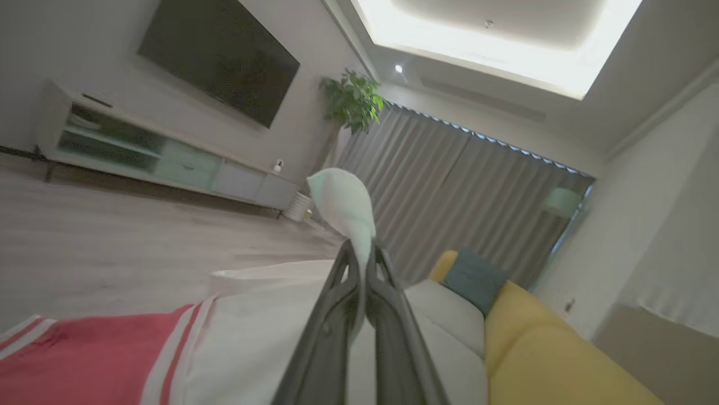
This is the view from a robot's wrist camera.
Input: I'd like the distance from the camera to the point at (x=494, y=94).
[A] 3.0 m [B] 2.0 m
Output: A
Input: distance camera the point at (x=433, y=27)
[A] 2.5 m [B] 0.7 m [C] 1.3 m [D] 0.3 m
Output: A
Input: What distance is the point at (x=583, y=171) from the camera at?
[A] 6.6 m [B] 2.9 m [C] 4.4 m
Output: B
